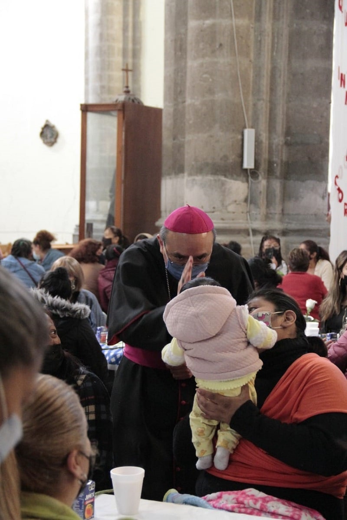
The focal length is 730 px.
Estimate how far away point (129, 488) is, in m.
2.342
